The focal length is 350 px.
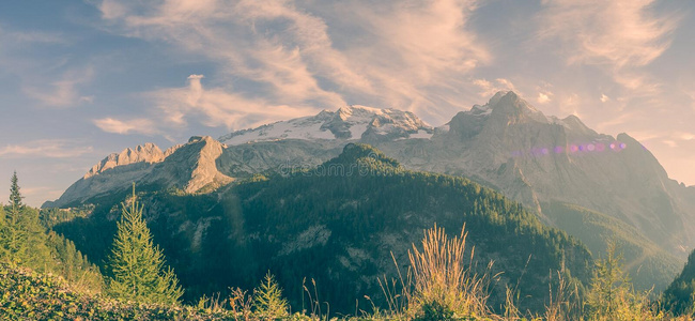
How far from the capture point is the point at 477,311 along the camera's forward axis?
1042 cm

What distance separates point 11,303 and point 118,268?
18.3 m

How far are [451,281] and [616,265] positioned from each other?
28.3m

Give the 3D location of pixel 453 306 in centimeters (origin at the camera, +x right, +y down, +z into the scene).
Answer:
(303, 416, 989)

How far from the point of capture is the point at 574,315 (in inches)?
390

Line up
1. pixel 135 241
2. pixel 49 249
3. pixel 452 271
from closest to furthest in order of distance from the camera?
pixel 452 271 < pixel 135 241 < pixel 49 249

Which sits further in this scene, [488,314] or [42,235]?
[42,235]

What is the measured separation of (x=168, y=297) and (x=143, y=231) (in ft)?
42.0

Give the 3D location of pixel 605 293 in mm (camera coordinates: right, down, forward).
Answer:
(18787, 9685, 25266)

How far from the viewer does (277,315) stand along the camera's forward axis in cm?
1166

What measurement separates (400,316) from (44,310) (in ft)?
40.2

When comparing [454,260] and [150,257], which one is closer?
[454,260]

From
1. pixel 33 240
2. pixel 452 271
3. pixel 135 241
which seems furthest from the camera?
pixel 33 240

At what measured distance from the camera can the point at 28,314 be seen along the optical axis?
469 inches

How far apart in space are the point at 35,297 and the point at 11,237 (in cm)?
5073

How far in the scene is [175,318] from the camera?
11.4 m

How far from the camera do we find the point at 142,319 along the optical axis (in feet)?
38.0

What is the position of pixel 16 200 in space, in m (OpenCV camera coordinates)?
(-54.97, 6.66, 57.69)

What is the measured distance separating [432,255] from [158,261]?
3085 centimetres

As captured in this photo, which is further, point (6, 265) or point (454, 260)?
point (6, 265)

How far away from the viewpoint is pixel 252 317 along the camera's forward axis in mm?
11281

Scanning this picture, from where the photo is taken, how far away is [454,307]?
9875mm

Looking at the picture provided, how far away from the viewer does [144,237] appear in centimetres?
2838
